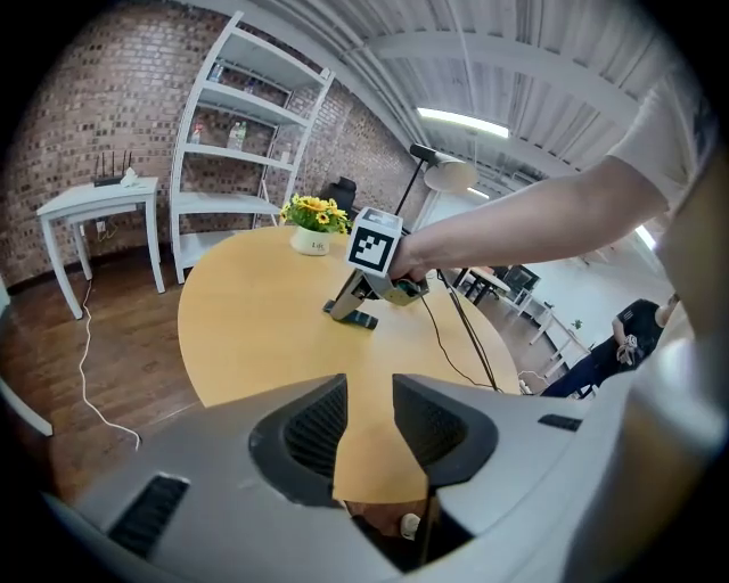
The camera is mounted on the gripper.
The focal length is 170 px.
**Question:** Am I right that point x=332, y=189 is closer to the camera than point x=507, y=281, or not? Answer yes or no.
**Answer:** yes

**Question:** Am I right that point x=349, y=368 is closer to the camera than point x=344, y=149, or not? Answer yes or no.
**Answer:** yes

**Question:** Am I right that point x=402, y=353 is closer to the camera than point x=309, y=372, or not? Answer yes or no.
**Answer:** no

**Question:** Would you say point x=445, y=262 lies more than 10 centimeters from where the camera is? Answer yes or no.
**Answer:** yes

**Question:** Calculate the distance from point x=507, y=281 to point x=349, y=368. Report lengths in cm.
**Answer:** 662.2 centimeters

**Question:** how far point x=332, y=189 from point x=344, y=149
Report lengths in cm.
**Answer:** 74.1 centimeters

